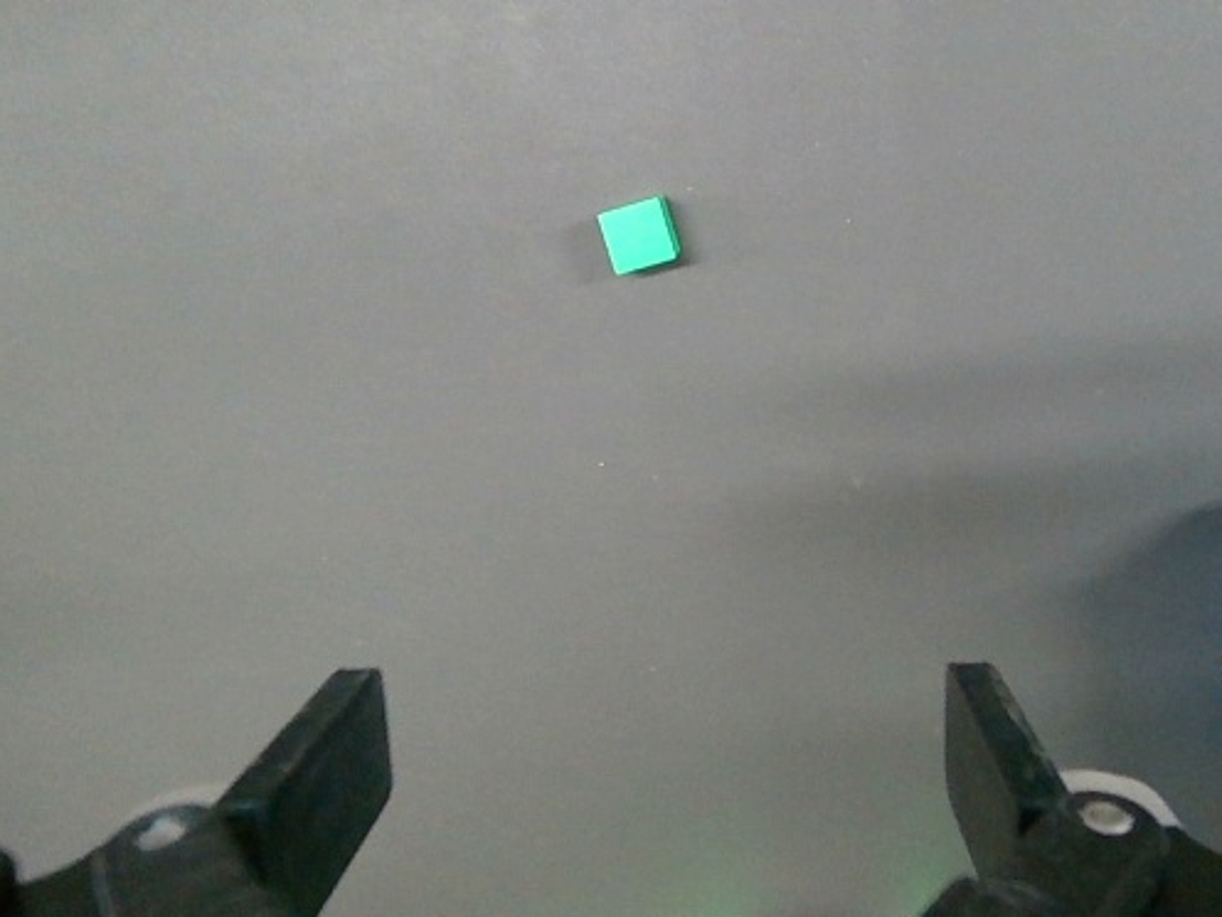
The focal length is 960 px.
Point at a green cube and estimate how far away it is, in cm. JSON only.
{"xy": [636, 232], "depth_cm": 53.2}
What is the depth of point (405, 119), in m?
0.553
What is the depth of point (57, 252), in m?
0.574
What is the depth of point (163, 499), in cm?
61.0
